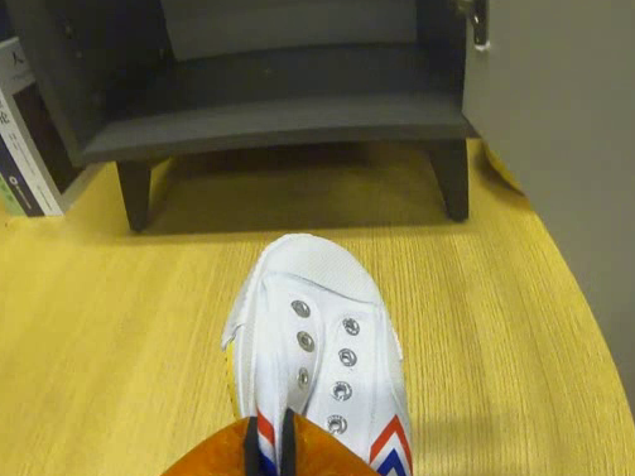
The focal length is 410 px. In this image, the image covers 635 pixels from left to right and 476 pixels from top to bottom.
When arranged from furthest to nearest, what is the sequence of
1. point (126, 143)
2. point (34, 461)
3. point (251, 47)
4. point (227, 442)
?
point (251, 47)
point (126, 143)
point (34, 461)
point (227, 442)

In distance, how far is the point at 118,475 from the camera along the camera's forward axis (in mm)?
203

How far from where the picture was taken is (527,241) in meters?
0.336

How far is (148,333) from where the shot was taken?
0.288 metres

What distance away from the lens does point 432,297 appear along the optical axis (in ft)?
0.969

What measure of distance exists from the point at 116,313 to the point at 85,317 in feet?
0.105

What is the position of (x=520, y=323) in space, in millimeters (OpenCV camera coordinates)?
(150, 69, 272)

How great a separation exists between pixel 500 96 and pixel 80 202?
0.445 m

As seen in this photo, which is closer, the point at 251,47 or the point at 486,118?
the point at 486,118

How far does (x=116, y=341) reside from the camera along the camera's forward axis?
285 mm

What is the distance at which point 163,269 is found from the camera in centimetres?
33.7

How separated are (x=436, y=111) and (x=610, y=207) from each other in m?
0.197

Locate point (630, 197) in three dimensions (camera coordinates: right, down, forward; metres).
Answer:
(0.119, -0.019, 0.122)

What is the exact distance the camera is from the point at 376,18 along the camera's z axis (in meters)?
0.450

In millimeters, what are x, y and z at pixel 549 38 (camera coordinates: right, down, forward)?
(113, -110, 152)

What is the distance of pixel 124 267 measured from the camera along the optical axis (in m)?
0.343

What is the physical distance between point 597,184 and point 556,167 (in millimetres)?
35

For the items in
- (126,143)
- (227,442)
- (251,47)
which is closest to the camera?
(227,442)

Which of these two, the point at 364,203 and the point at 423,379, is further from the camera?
the point at 364,203

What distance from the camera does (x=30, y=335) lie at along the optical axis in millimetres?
292

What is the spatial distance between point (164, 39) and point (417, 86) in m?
0.330

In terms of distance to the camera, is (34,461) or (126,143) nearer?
(34,461)

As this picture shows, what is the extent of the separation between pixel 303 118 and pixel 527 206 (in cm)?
24.1
